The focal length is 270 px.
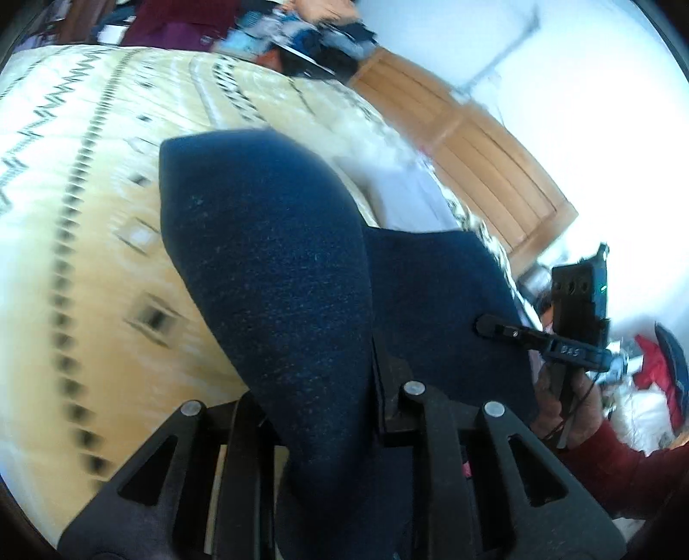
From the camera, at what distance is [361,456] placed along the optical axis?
3.77 inches

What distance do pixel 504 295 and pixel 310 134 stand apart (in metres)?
0.73

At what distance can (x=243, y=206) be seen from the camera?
0.343 feet

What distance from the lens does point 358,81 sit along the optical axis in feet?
4.38

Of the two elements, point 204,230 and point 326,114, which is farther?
point 326,114

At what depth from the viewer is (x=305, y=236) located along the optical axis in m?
0.12

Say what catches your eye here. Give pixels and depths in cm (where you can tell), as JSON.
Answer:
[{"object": "wooden headboard", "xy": [473, 155], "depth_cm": 101.9}, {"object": "yellow patterned bedspread", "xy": [77, 215]}, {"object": "dark navy pants", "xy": [280, 275], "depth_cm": 10.1}]

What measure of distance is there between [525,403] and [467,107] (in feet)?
4.35

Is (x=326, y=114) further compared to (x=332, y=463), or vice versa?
(x=326, y=114)

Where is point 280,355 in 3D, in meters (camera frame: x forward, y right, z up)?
(0.084, -0.021, -0.028)

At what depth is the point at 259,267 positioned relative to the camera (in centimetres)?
9.7

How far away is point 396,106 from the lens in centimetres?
122.9

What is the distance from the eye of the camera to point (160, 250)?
0.23 meters

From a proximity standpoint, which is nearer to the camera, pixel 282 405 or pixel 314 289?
pixel 282 405

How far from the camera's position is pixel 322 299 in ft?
0.35

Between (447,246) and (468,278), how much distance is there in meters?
0.04

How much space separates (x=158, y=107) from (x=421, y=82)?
1.33m

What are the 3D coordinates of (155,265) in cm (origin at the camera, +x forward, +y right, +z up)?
(21.5, -18.4, 0.7)
